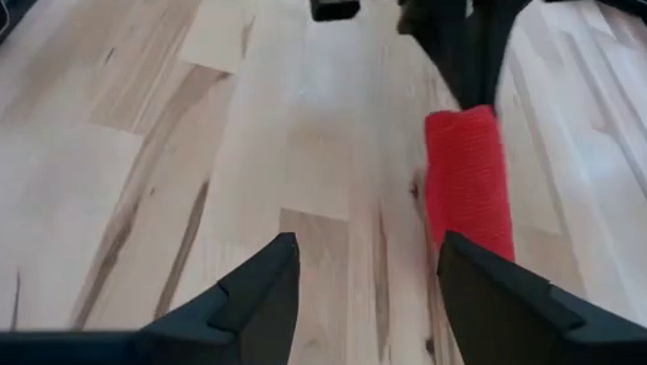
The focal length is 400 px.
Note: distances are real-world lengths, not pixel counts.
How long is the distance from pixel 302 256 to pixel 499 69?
0.151 meters

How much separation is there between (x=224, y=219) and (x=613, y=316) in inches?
7.68

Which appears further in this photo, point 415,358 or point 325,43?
point 325,43

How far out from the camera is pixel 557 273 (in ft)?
0.904

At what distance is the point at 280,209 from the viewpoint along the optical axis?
242mm

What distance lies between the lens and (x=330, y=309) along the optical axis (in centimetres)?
21.6

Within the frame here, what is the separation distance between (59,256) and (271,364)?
6.58 inches

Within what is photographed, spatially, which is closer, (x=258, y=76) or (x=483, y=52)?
(x=483, y=52)

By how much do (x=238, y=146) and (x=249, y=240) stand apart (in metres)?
0.066

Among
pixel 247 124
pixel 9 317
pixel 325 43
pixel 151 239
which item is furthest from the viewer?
pixel 325 43

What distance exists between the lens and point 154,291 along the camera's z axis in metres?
0.196

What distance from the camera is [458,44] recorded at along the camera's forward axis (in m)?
0.218

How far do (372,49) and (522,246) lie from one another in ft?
0.682

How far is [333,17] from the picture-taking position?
0.835 feet

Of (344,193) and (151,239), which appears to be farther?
(344,193)

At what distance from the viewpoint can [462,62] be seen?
0.218 metres

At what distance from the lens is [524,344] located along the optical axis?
6.6 cm

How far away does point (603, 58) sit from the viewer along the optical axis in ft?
1.630

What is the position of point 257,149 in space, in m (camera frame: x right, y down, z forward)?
(-0.043, -0.022, 0.262)

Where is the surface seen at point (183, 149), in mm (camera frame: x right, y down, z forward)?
(-85, -20, 246)

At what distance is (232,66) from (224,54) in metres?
0.013

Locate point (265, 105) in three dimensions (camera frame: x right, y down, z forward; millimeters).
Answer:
(-41, -55, 285)

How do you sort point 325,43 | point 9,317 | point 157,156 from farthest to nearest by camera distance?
1. point 325,43
2. point 157,156
3. point 9,317
